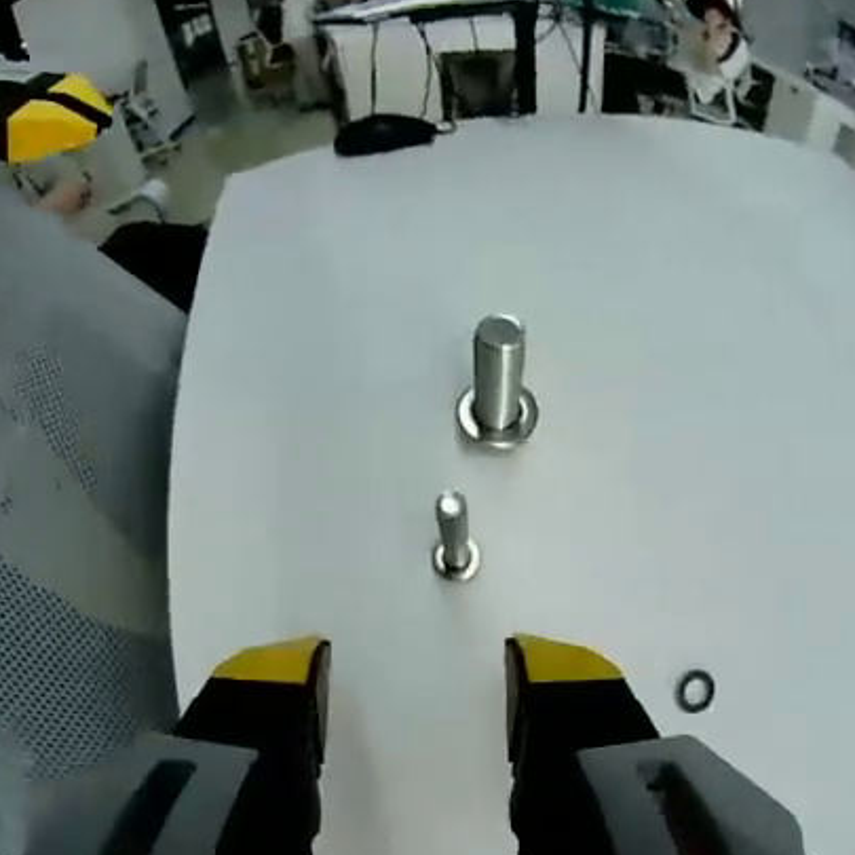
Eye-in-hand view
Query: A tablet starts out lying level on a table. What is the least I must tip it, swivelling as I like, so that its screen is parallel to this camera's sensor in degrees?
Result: 34°
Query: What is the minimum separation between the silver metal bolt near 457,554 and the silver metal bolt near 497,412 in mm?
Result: 40 mm
